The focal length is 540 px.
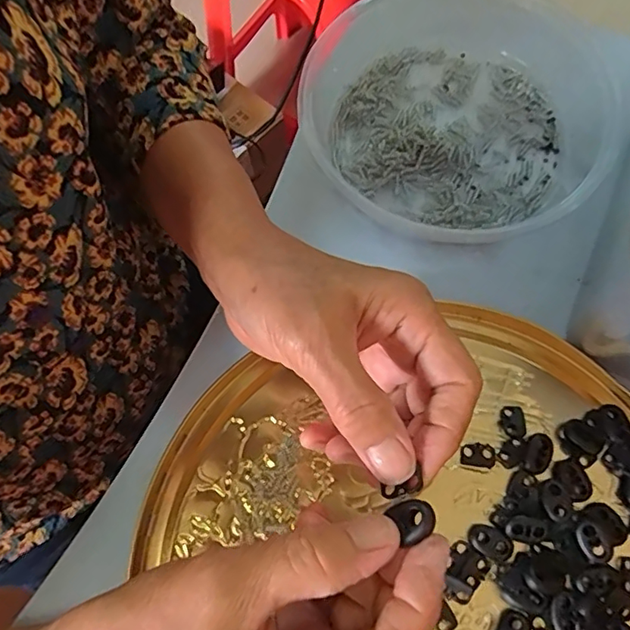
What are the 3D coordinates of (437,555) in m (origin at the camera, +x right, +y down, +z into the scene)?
(0.042, 0.083, 0.186)

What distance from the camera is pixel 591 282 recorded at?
13.13 inches

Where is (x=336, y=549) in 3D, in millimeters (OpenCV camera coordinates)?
(7, 81, 186)

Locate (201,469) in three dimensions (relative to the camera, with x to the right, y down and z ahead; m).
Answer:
(-0.065, 0.088, 0.304)

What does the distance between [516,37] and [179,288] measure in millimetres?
307

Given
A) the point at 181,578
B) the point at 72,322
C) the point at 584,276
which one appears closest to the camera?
the point at 181,578

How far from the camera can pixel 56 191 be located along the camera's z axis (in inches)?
9.21

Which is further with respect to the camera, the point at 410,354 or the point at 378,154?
the point at 378,154

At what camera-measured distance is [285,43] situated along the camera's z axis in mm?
1374

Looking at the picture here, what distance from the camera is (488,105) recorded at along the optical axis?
0.375 m

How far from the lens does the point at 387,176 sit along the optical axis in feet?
1.168

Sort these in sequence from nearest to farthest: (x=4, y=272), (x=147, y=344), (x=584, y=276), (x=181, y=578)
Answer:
(x=181, y=578) → (x=4, y=272) → (x=584, y=276) → (x=147, y=344)

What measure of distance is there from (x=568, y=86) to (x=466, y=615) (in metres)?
0.328

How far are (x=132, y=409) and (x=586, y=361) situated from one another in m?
0.292

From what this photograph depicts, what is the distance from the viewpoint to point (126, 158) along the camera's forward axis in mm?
319

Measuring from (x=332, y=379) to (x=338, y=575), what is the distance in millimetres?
67

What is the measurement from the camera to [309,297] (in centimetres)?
21.2

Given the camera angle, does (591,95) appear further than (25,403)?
Yes

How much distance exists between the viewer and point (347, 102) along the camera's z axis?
379mm

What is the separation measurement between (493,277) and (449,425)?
0.544 ft

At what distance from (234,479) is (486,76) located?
1.051 ft

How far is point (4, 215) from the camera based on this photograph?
222 millimetres

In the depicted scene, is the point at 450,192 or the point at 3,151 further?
the point at 450,192
